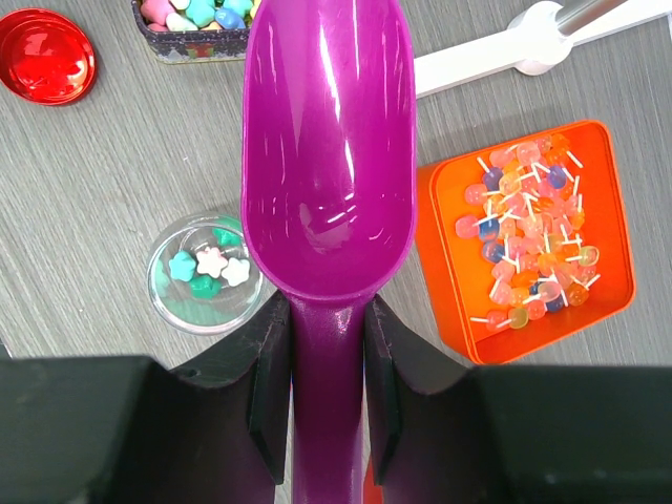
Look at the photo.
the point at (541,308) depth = 16.5 inches
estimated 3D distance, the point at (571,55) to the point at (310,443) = 18.1 inches
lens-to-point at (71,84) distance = 11.9 inches
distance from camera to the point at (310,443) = 5.0 inches
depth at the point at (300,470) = 5.1 inches
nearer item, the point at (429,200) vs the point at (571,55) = the point at (429,200)
